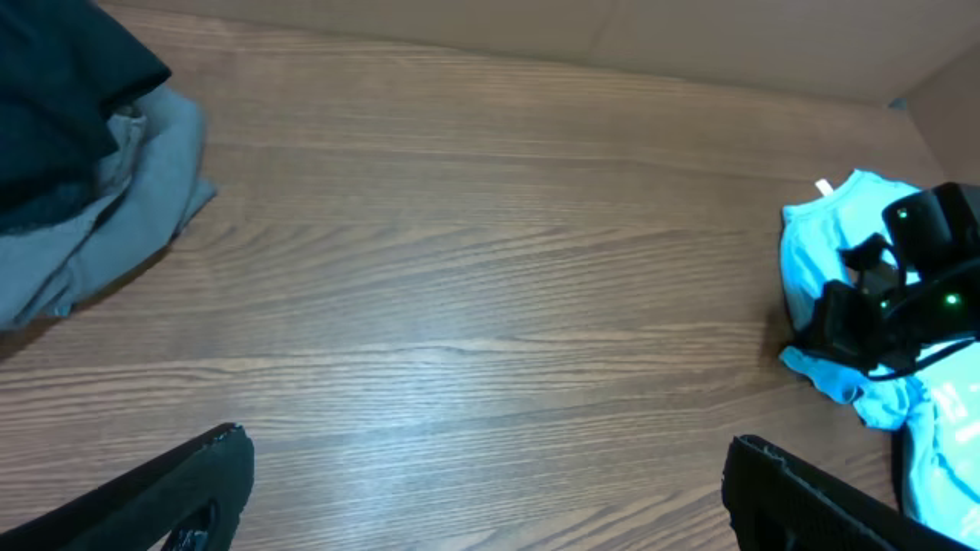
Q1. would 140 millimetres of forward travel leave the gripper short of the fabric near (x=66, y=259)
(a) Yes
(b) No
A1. a

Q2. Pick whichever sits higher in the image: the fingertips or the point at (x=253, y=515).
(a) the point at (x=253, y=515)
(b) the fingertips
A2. b

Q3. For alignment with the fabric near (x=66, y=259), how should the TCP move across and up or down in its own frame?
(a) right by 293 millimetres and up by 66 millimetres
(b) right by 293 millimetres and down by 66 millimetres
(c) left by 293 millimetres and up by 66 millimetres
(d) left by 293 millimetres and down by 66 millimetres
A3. d

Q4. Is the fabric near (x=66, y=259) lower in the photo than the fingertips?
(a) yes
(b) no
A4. b

